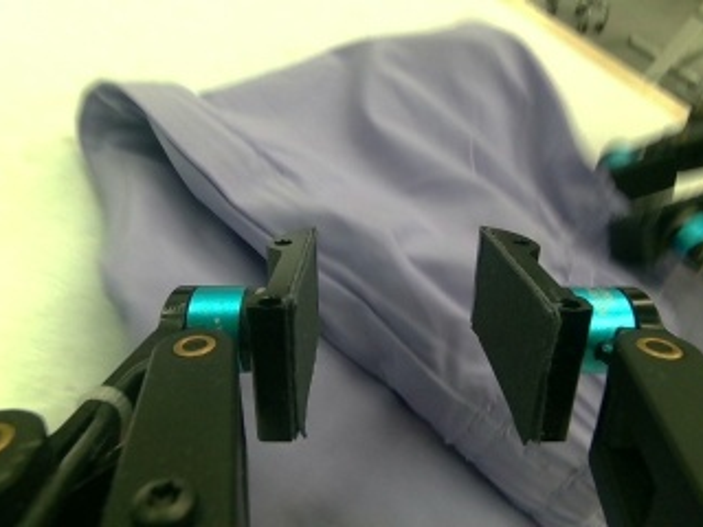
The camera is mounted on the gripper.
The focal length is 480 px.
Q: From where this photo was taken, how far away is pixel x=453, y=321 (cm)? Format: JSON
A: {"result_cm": 14.2}
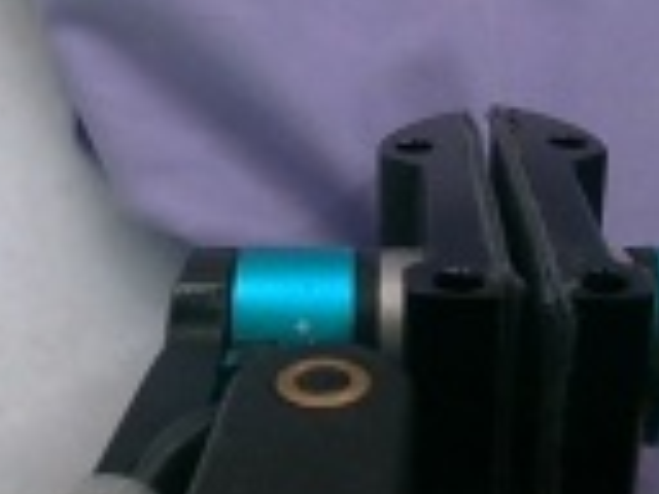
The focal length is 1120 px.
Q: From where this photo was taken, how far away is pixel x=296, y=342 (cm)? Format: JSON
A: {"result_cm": 8.3}
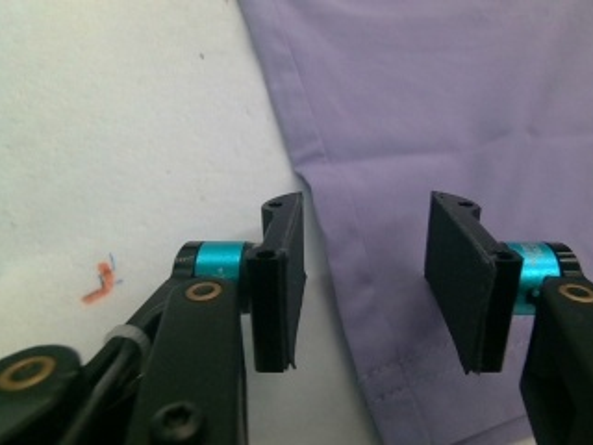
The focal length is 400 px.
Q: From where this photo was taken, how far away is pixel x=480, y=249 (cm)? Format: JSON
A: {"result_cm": 7.5}
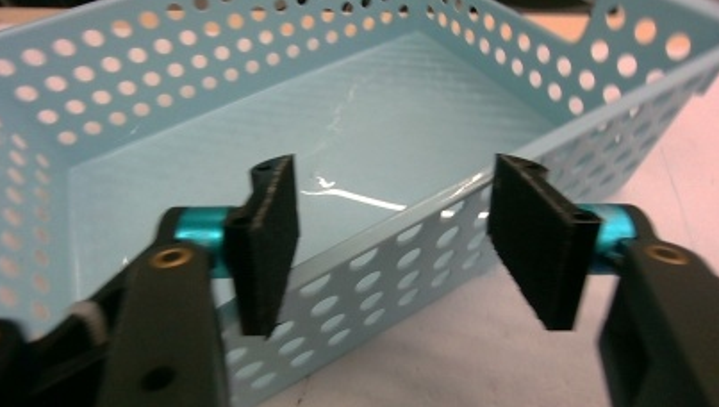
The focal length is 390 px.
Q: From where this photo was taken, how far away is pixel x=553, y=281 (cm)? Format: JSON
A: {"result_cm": 7.7}
